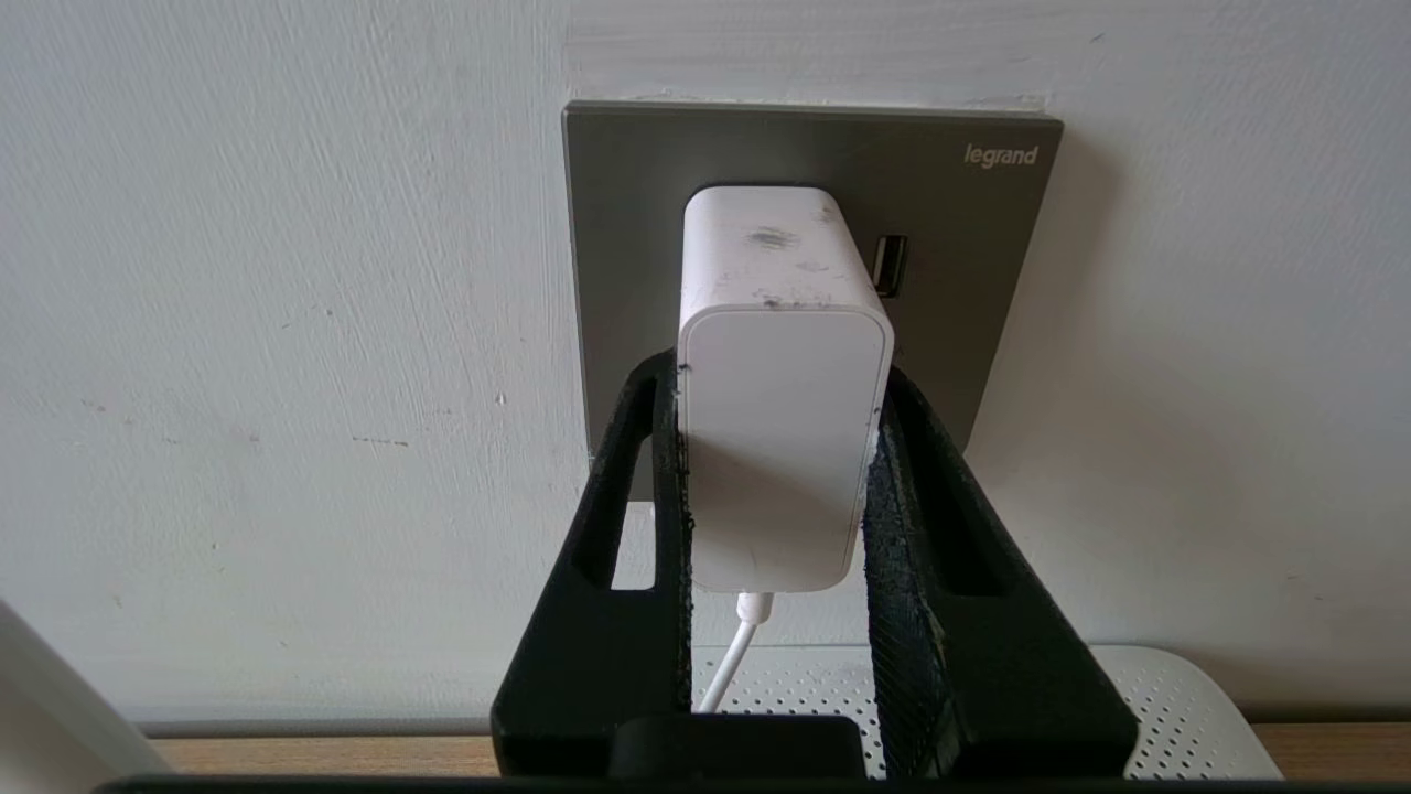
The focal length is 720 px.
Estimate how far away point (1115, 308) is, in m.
0.155
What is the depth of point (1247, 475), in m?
0.186
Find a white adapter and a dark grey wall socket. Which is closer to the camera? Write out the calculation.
White adapter: pixel (783, 440), depth ≈ 10.9 cm
Dark grey wall socket: pixel (641, 222), depth ≈ 13.5 cm
Comparison: 10.9 < 13.5
Closer: white adapter
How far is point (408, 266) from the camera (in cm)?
14.7
